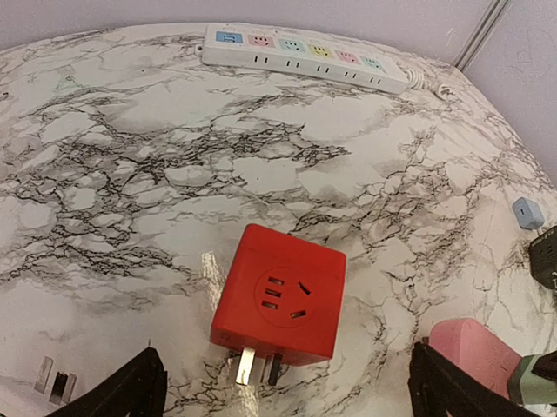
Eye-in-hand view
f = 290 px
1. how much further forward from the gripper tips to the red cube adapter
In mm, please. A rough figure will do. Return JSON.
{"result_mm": 44}
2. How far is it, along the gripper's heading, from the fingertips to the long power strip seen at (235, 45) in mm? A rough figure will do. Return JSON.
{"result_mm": 310}
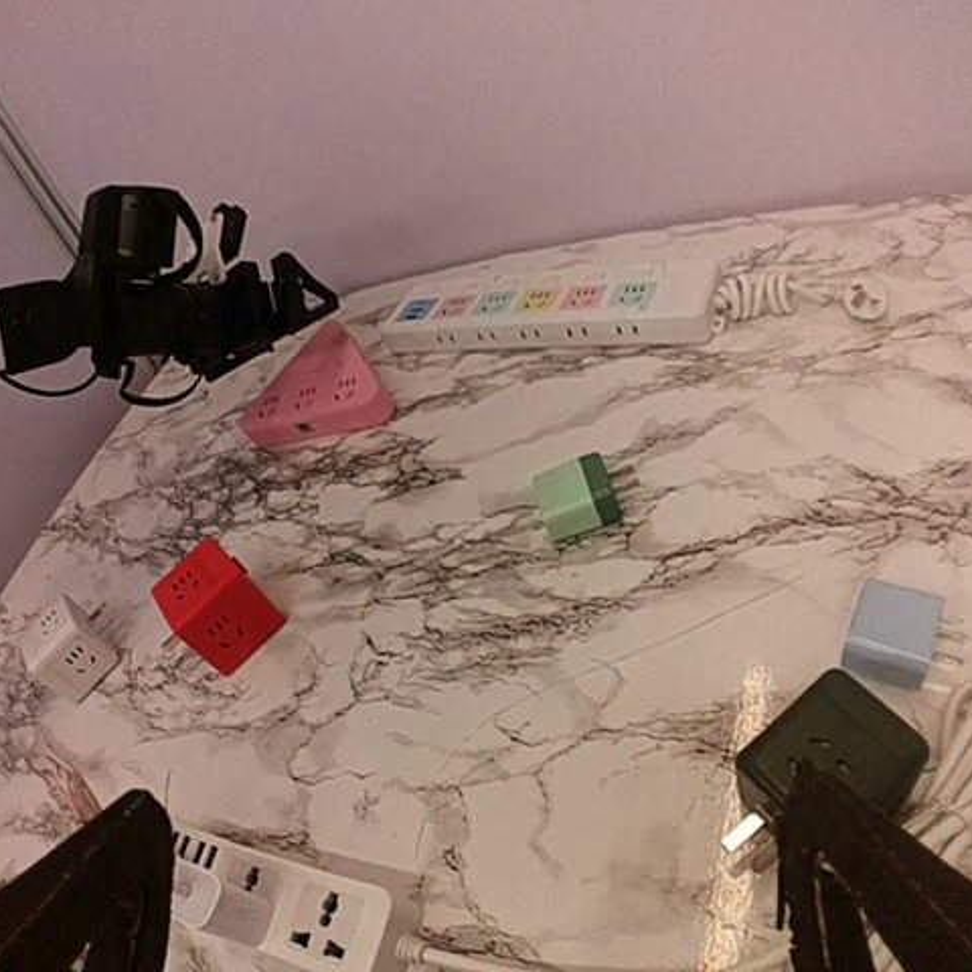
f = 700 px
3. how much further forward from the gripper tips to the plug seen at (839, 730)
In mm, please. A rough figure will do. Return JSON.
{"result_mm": 97}
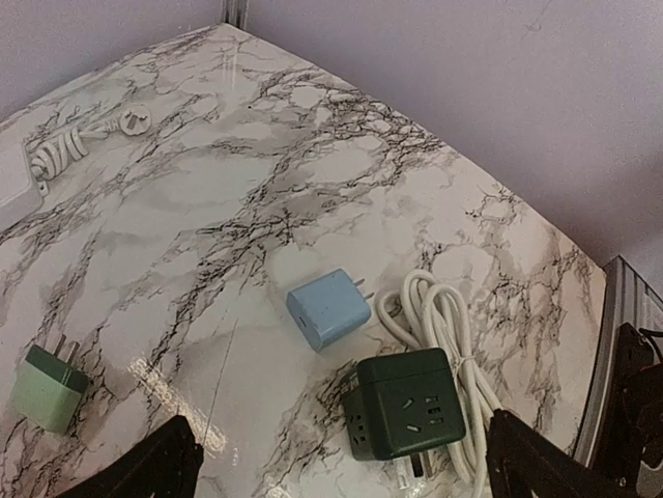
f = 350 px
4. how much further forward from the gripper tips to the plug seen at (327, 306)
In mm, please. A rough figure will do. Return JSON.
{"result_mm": 130}
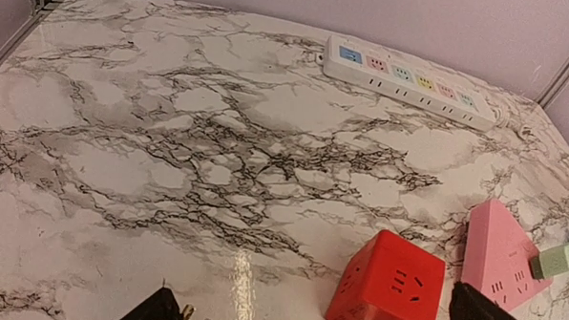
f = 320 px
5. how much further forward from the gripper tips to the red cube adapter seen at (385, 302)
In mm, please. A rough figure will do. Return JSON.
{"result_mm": 58}
